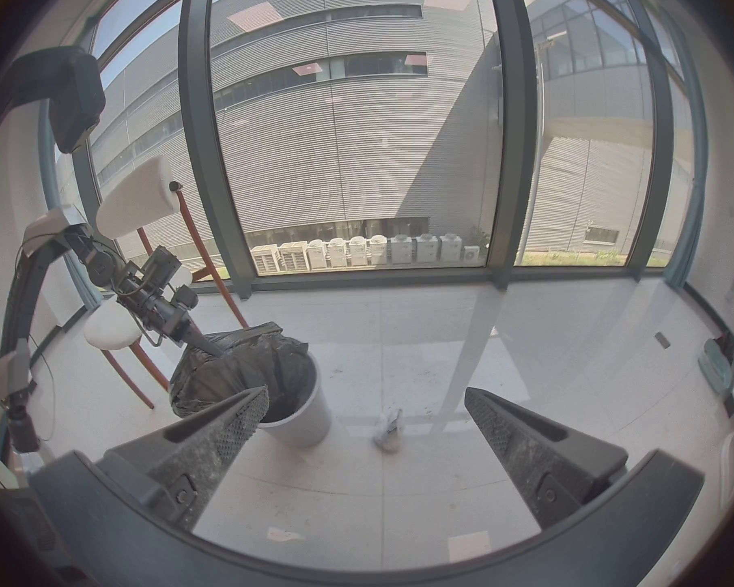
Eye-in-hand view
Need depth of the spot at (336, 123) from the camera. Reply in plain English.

Looking through the camera, the spot at (336, 123) is about 790 mm away.

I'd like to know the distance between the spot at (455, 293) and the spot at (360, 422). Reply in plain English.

The vector from the spot at (455, 293) to the spot at (360, 422) has a length of 763 mm.

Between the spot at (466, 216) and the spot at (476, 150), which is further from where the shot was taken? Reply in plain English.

When the spot at (476, 150) and the spot at (466, 216) are compared by camera distance, the farther is the spot at (466, 216).

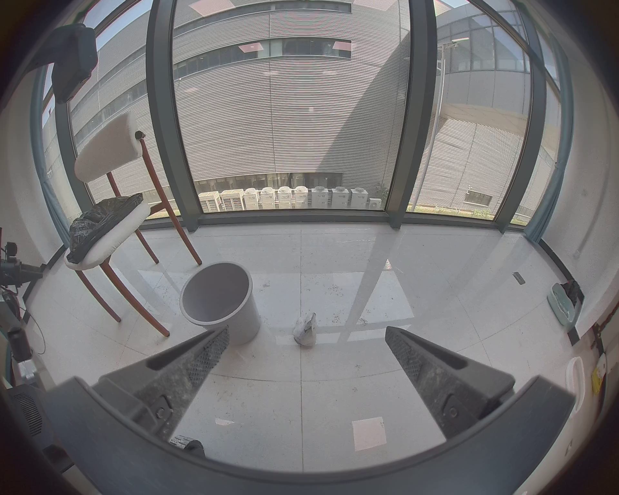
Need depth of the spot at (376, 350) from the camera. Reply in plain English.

Looking through the camera, the spot at (376, 350) is about 527 mm away.

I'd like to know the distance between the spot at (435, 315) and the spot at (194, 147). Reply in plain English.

The vector from the spot at (435, 315) to the spot at (194, 147) has a length of 1648 mm.

